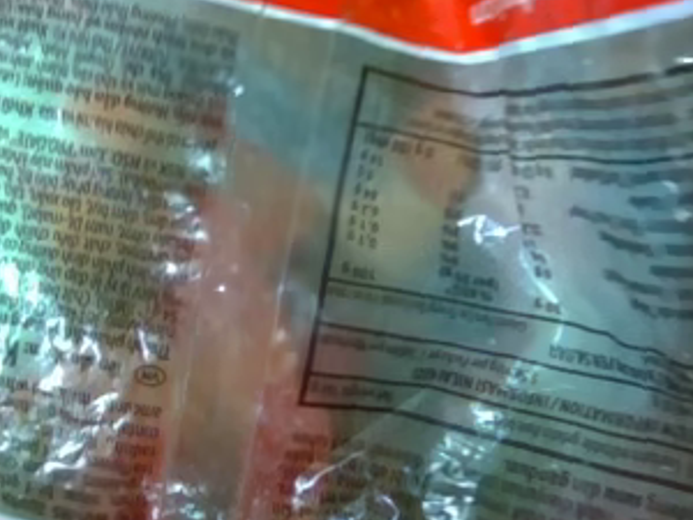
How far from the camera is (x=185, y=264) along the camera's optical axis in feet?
0.276

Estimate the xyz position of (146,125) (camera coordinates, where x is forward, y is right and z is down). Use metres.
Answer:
(0.083, -0.023, -0.015)

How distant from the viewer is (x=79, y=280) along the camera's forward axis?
0.081 m

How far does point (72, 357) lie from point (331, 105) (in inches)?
1.62

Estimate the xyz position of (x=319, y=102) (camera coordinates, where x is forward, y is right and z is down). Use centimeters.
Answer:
(8.7, -0.3, -1.8)

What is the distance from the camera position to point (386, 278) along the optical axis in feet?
0.294

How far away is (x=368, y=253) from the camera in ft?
0.291

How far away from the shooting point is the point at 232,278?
0.280 feet

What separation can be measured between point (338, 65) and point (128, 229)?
0.031 meters

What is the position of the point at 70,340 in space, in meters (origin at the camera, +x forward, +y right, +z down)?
(0.081, -0.031, 0.009)

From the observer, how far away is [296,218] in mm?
87

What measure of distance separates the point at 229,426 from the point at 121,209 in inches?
1.10

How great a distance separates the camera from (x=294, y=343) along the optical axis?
87 mm

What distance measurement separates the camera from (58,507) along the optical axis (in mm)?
80

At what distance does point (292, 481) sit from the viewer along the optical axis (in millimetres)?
87

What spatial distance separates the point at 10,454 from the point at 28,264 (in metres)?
0.021

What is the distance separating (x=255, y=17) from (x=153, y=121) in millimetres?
17
